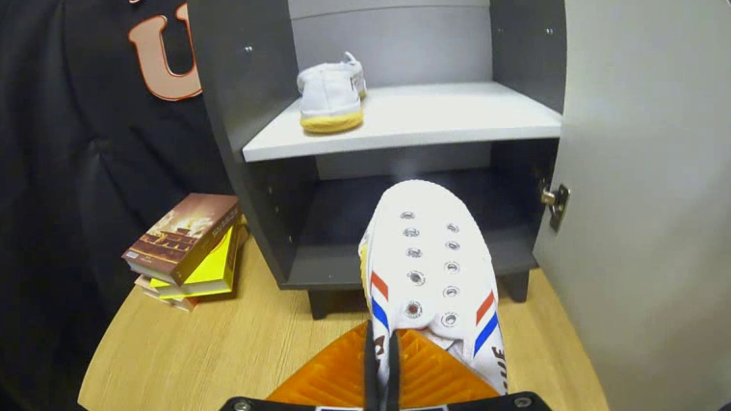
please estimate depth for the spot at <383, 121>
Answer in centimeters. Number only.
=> 32.0
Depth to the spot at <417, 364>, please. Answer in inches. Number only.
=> 4.1
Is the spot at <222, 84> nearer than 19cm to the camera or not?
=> No
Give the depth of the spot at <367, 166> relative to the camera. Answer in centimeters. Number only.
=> 57.5
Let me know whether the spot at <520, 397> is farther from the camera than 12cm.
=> No
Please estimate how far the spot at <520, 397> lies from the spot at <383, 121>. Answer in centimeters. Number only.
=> 30.3
